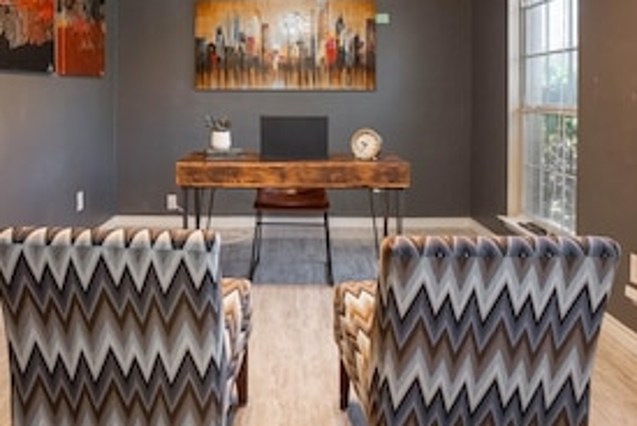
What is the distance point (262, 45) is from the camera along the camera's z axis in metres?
4.48

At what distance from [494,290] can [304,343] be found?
148 centimetres

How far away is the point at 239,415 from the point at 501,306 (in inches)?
44.3

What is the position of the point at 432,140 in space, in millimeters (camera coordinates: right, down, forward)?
(936, -654, 4743)

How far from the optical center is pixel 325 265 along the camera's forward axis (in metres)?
3.78

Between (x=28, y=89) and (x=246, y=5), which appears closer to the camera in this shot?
(x=28, y=89)

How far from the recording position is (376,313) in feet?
4.54

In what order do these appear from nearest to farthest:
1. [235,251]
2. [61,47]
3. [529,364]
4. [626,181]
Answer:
[529,364]
[626,181]
[61,47]
[235,251]

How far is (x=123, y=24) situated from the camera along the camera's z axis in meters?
4.43

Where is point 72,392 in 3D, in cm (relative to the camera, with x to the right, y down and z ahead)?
(-60, 41, 143)

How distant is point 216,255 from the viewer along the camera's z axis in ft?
4.34

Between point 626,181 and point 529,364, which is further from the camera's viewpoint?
point 626,181

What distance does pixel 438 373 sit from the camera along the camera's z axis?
4.65ft

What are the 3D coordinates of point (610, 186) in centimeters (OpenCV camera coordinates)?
(136, -16, 276)

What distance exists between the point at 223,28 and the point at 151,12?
63cm

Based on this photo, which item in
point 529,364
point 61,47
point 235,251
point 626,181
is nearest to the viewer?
point 529,364

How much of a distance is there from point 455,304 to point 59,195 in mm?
2978

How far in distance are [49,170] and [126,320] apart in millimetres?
2416

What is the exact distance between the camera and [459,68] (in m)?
4.64

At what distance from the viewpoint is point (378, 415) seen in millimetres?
1474

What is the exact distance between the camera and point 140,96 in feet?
14.9

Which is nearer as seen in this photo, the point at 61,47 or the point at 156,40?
the point at 61,47

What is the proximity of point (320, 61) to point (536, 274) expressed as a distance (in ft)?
11.6
